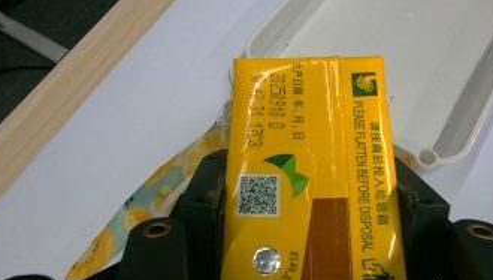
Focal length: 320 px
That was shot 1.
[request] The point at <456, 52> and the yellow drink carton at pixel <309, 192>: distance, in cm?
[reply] 31
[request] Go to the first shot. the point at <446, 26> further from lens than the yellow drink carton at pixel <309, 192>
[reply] yep
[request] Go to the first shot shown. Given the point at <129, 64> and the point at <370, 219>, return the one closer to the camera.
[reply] point at <370, 219>
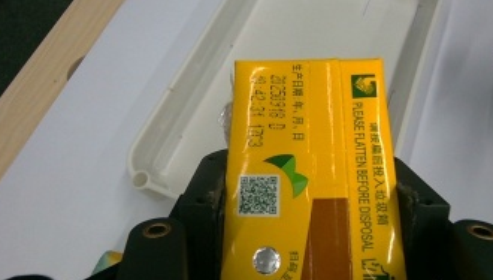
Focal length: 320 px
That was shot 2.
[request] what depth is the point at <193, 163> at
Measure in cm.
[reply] 30
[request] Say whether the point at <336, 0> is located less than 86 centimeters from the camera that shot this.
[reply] yep
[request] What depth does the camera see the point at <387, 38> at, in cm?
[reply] 33
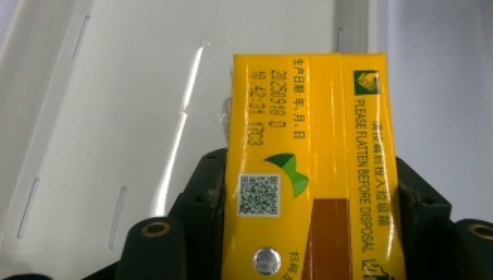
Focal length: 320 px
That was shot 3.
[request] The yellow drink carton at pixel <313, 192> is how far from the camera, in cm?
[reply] 8
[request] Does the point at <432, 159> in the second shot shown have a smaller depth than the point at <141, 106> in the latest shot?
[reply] nope
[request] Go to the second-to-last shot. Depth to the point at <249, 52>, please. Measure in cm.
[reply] 35
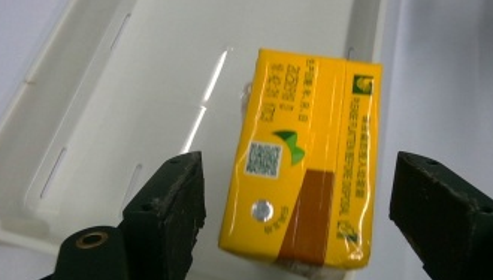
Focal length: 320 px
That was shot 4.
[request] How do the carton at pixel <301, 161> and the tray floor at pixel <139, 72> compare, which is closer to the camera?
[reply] carton
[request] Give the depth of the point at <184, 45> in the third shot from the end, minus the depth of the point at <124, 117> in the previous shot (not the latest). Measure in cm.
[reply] 15
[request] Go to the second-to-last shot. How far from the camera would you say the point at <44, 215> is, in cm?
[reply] 19
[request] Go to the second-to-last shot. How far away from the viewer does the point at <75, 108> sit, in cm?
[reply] 22
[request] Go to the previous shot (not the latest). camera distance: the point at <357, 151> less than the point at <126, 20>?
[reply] yep
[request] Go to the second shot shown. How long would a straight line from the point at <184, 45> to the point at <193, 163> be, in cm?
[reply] 14
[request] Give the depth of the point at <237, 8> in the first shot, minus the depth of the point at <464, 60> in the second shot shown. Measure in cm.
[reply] 6
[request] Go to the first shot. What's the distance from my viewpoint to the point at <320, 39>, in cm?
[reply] 34
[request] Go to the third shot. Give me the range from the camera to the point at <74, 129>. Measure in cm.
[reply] 21
